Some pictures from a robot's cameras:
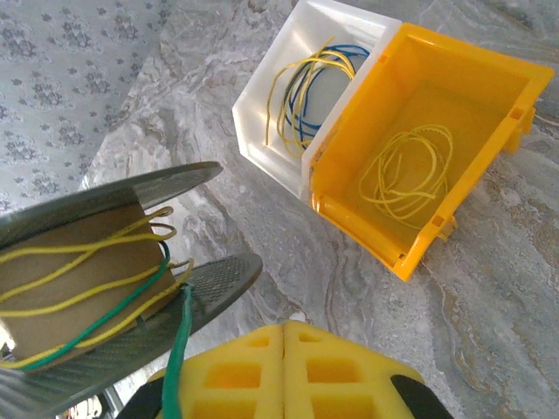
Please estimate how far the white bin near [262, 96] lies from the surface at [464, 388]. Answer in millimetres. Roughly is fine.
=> 338
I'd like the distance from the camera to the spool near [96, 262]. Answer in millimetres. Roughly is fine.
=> 171
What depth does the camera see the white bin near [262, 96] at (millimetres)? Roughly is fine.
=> 376
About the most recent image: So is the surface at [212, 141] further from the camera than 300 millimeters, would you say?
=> yes
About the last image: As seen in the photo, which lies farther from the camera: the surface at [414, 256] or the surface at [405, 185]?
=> surface at [405, 185]
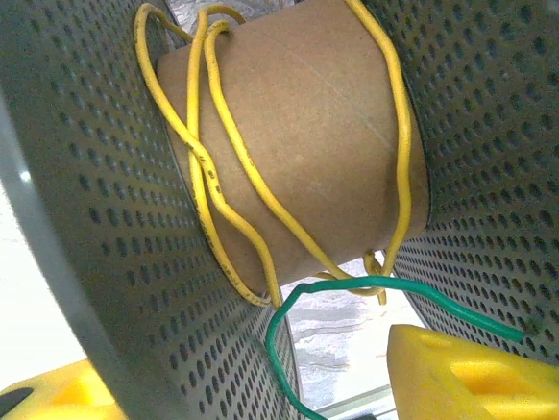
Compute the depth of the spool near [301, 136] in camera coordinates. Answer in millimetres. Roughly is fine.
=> 114
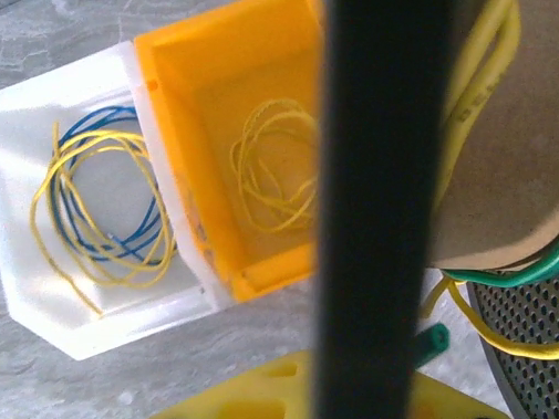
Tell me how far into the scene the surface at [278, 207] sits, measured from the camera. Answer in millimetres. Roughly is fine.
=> 314
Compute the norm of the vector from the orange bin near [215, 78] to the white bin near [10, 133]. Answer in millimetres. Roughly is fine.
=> 141
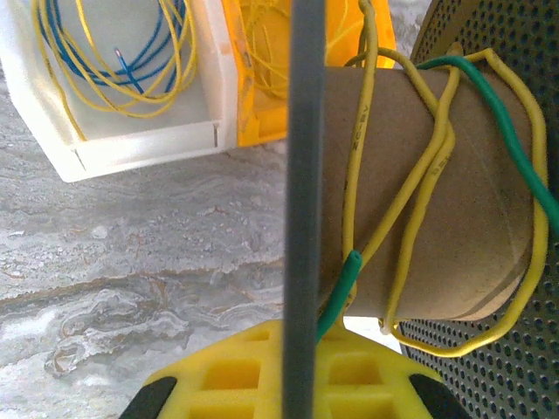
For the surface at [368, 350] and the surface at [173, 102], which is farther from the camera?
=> surface at [173, 102]
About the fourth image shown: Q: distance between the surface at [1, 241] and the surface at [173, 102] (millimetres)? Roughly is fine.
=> 158
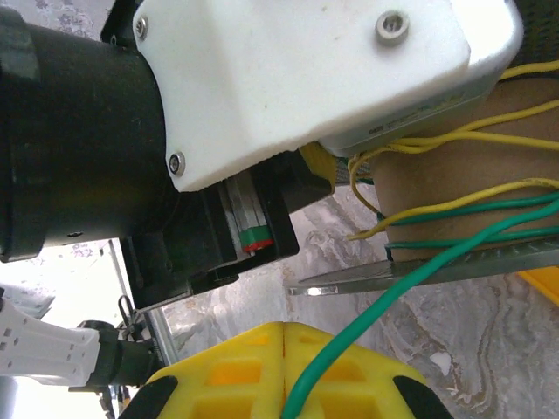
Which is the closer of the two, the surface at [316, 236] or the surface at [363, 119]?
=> surface at [363, 119]
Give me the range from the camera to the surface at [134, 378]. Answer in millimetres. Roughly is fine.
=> 493
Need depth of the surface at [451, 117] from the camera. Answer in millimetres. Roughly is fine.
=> 81
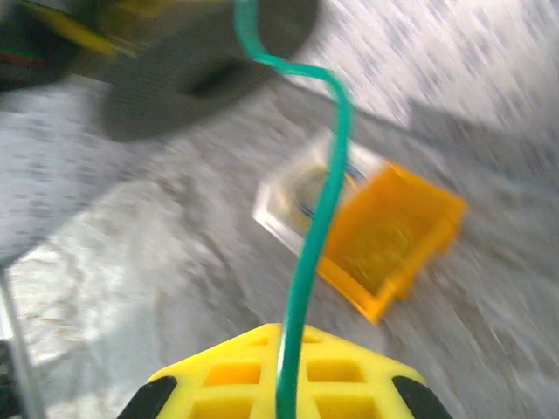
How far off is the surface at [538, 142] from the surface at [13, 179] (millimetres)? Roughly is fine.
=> 893
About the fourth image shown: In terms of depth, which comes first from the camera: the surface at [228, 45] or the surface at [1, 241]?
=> surface at [228, 45]
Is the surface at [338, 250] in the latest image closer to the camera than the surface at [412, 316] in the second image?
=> no
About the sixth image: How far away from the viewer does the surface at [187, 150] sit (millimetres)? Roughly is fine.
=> 752
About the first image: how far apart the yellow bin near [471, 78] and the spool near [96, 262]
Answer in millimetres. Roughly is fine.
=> 294
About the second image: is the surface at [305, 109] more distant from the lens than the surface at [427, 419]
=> yes
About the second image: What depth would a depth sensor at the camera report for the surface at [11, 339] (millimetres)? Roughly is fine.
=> 273
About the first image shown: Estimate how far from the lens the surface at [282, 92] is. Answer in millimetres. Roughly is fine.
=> 386
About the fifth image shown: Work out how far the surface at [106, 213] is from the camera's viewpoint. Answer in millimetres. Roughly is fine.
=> 85
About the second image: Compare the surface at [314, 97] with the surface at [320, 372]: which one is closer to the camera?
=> surface at [314, 97]
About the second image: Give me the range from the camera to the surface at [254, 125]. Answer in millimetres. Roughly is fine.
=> 114
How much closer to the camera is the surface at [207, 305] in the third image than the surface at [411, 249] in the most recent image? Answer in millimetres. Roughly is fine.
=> 162
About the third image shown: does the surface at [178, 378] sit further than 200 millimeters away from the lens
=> yes
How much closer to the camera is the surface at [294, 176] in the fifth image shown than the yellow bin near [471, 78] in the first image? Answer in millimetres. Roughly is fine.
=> 156
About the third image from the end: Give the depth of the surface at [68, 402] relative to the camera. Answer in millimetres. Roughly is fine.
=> 258
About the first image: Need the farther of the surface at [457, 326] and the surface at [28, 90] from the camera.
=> surface at [28, 90]
